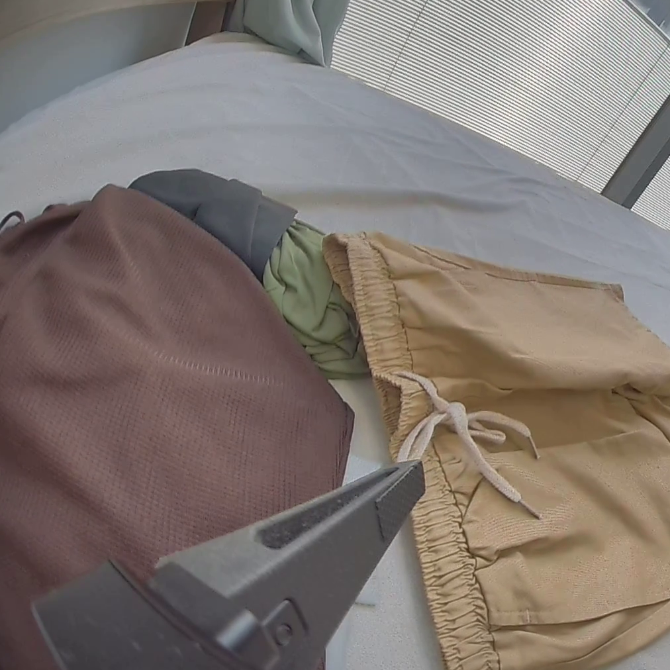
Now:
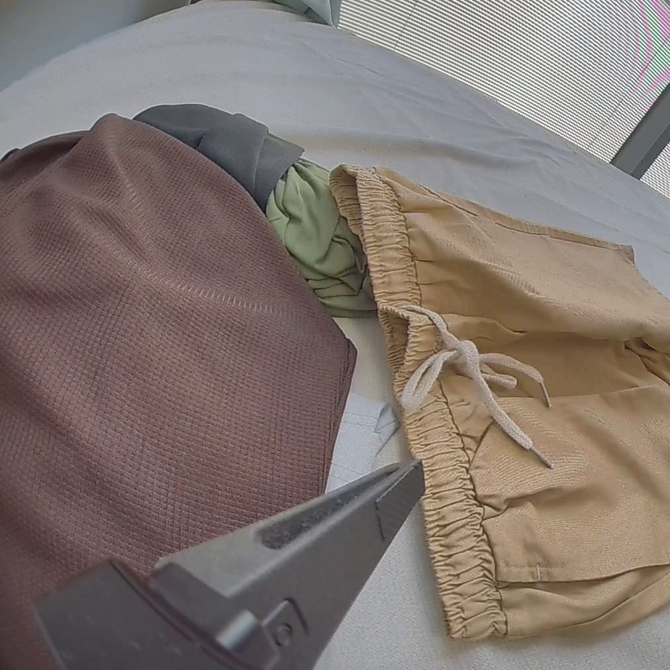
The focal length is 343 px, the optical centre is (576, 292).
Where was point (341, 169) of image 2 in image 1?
[333, 237]
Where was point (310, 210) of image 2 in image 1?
[305, 278]
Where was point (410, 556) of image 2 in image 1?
[410, 603]
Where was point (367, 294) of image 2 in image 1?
[361, 359]
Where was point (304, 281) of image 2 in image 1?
[302, 348]
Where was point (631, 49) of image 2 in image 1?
[618, 82]
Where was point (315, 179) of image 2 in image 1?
[308, 244]
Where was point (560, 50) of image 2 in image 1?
[548, 85]
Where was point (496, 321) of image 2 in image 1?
[484, 381]
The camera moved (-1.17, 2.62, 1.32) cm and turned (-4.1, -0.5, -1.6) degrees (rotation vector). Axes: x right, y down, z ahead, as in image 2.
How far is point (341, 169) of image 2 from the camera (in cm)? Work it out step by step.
In image 1: (333, 237)
Lens distortion: too large to triangulate
Depth ≈ 21.5 cm
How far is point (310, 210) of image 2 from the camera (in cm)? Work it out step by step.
In image 1: (305, 278)
Lens distortion: too large to triangulate
Depth ≈ 19.9 cm
